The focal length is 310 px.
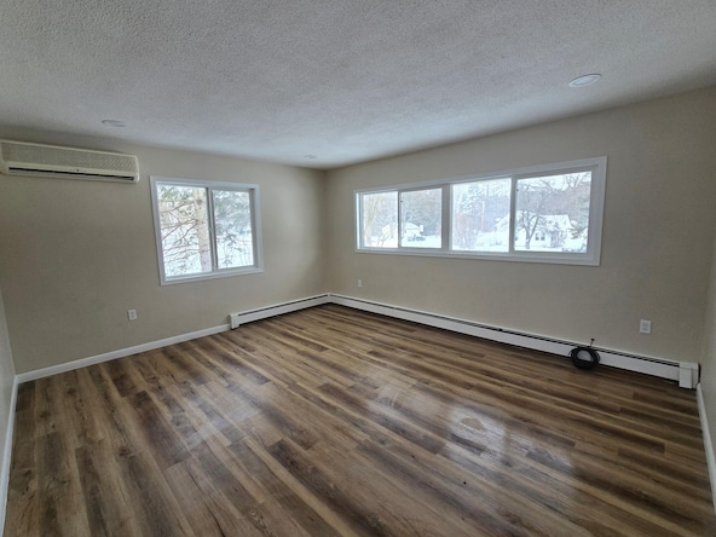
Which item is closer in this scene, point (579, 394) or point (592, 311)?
point (579, 394)

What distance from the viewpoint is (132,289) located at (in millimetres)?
3536

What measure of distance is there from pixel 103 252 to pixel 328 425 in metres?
3.07

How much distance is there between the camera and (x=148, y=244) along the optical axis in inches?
143

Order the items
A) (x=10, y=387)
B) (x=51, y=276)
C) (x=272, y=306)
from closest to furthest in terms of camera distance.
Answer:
1. (x=10, y=387)
2. (x=51, y=276)
3. (x=272, y=306)

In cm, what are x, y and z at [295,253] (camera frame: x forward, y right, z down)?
(531, -108, -26)

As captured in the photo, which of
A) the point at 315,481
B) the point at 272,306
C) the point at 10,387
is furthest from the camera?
the point at 272,306

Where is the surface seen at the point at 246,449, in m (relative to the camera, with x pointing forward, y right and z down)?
(2.02, -0.74, 1.19)

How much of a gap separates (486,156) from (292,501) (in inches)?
147

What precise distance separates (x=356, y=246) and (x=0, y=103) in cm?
416

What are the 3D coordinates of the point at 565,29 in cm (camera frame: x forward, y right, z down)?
(166, 108, -125)

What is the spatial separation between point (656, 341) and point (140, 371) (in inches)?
193

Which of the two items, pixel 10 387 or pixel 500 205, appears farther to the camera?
pixel 500 205

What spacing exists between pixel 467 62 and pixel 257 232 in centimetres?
367

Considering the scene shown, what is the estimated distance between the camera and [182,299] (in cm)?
395

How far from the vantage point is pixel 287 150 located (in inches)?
160

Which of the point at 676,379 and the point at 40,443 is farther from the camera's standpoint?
the point at 676,379

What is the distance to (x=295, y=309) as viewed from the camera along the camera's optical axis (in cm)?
528

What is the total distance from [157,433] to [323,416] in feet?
3.87

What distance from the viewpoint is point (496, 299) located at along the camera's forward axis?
148 inches

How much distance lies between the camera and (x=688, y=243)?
264 centimetres

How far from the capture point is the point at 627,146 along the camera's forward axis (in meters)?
2.83

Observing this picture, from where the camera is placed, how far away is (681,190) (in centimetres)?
264
